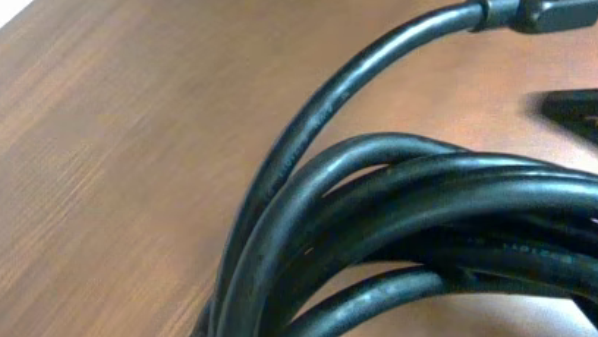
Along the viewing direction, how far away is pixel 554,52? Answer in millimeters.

475 millimeters, roughly.

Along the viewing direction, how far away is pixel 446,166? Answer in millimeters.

89 millimeters, roughly.

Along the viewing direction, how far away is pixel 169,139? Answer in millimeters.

429 millimeters, roughly.

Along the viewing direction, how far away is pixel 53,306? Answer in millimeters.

340 millimeters, roughly.

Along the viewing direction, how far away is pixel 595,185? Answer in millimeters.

85 millimeters, roughly.

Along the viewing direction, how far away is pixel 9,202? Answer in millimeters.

394 millimeters, roughly.

